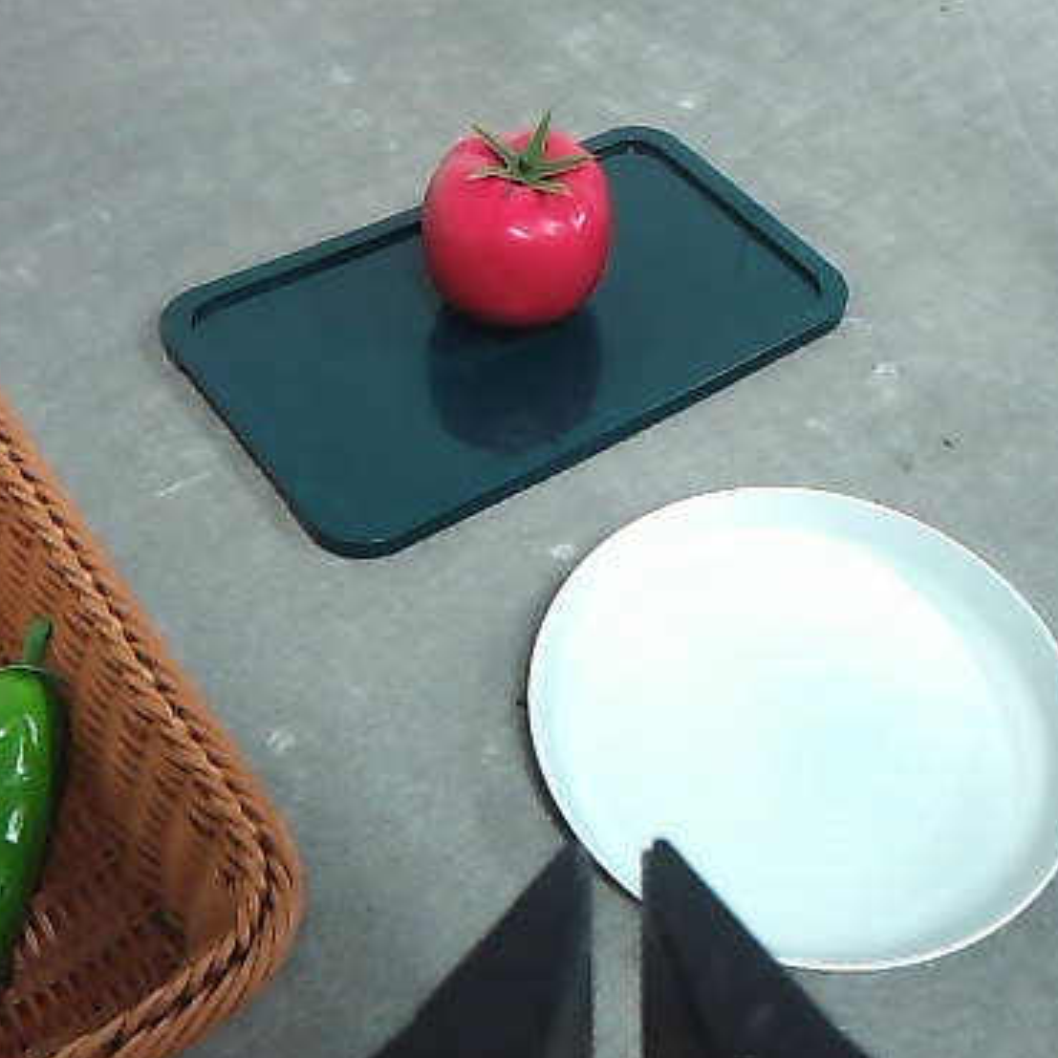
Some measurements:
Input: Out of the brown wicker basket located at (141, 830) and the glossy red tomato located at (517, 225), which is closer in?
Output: the brown wicker basket
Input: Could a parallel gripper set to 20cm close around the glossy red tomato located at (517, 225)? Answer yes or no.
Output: yes
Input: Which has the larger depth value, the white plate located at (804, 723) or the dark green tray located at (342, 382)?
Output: the dark green tray
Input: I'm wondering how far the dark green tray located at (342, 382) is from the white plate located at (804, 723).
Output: 9.2in
